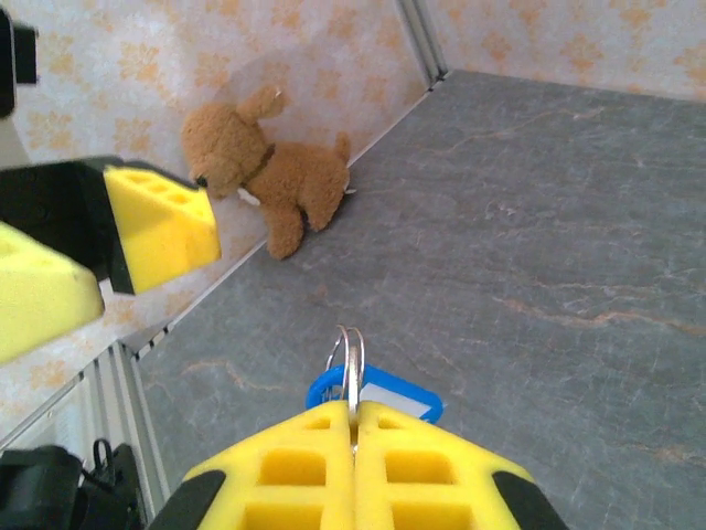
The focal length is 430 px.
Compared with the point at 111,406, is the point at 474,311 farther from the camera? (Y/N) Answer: N
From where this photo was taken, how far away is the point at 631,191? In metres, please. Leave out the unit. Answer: 0.434
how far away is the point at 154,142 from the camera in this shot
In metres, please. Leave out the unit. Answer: 0.608
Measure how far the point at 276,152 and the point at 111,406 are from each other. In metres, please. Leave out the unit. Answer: 0.424
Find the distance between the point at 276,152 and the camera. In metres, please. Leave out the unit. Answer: 0.586
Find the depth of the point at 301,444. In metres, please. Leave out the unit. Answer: 0.073
